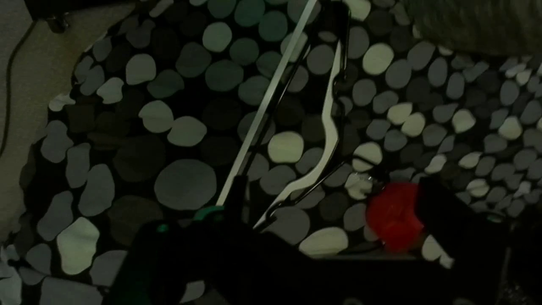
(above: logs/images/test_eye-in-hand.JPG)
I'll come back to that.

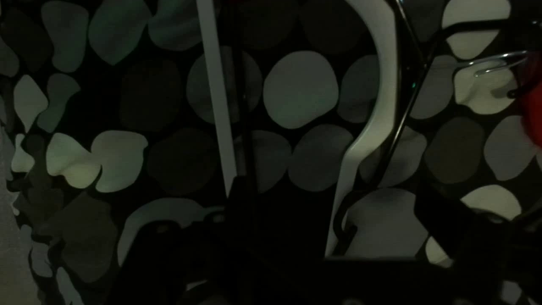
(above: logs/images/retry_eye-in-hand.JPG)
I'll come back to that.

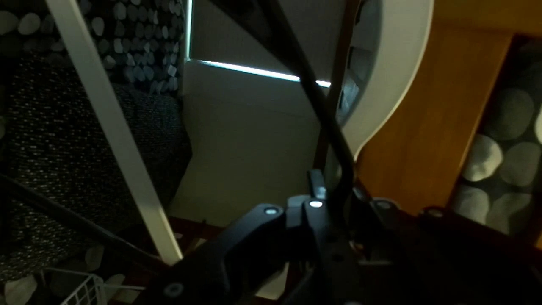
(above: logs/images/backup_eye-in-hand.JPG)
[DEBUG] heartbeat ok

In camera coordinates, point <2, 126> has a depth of 57.4cm.
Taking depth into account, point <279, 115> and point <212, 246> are 127.7cm apart.
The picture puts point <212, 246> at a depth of 9.8cm.
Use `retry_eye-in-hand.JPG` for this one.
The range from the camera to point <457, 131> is 25.3cm.
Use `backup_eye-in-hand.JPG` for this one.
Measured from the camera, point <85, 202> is 70.3cm away.
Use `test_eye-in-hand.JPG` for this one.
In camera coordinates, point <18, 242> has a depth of 48.7cm.
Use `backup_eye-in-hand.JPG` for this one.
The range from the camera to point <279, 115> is 136.0cm.
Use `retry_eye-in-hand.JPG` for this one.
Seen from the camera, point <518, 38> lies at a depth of 23.9cm.
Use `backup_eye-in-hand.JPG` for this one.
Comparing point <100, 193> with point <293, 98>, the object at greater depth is point <293, 98>.
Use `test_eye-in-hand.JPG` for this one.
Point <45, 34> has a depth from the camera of 105.8cm.
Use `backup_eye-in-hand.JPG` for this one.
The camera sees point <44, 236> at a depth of 63.9cm.
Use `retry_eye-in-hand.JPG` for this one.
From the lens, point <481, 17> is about 23.3cm away.
